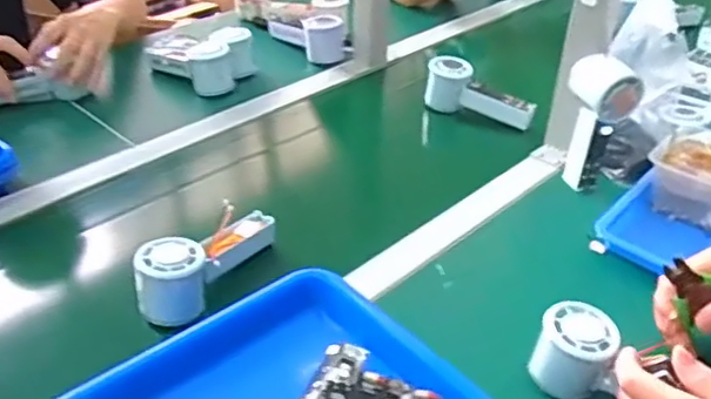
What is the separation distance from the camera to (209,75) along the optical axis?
3.109 ft

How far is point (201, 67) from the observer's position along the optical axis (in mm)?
941

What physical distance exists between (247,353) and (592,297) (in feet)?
1.117

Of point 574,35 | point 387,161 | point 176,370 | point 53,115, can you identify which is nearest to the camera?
point 176,370

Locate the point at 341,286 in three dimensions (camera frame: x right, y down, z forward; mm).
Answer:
(-12, 72, 575)

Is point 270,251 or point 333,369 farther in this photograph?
point 270,251

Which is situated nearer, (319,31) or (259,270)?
(259,270)

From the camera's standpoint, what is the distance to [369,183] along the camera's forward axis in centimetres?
133.4

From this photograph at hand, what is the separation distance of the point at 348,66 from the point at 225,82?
0.183m

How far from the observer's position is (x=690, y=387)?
1.567 ft

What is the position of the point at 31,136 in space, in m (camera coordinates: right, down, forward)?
(-0.431, -0.084, 0.924)

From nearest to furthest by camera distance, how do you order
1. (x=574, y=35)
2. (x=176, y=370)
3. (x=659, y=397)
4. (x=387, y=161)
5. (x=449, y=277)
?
(x=659, y=397)
(x=176, y=370)
(x=449, y=277)
(x=574, y=35)
(x=387, y=161)

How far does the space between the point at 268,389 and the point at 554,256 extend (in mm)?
316

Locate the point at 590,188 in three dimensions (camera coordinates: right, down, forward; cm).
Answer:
(26.9, -1.3, 79.2)

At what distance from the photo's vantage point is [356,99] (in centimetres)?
122.4

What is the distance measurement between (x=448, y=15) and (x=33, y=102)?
774 mm

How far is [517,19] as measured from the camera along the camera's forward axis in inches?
70.33

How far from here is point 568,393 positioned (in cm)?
54.9

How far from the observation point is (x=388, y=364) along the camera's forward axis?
549 mm

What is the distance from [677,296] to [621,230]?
0.558 feet

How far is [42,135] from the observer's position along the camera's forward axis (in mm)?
930

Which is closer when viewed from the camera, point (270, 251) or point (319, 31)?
point (270, 251)

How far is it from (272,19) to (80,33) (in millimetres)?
333
